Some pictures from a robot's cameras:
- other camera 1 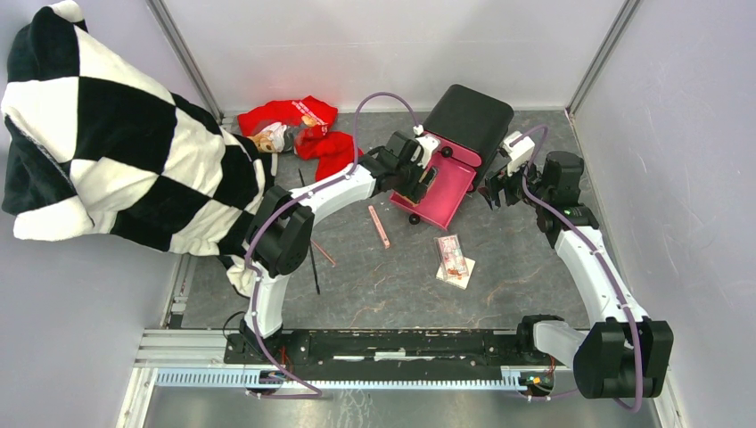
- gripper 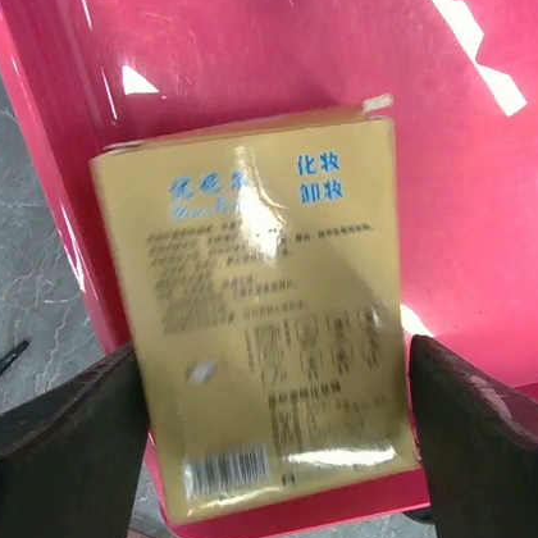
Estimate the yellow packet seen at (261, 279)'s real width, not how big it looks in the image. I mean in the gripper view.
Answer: 6.3 cm
